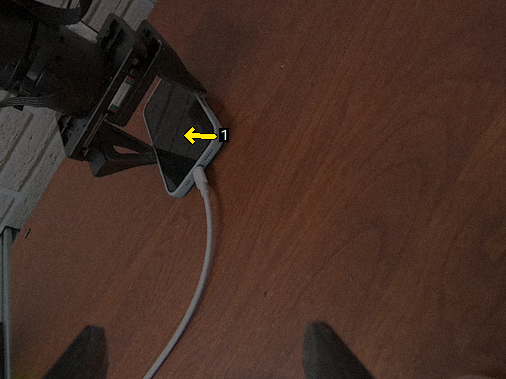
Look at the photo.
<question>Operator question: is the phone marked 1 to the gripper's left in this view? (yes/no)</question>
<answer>yes</answer>
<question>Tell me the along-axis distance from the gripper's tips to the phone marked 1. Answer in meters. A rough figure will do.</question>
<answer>0.23</answer>
